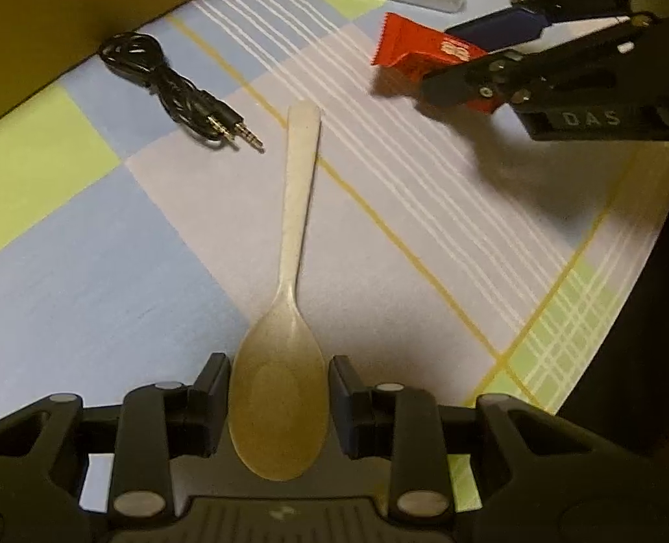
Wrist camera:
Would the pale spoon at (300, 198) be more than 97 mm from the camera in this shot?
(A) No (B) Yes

B

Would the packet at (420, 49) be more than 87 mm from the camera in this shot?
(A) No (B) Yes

B

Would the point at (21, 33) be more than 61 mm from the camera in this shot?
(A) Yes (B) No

A

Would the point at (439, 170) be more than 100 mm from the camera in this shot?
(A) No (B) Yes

B

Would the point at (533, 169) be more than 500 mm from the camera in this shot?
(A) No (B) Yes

A

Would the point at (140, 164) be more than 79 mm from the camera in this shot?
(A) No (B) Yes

B

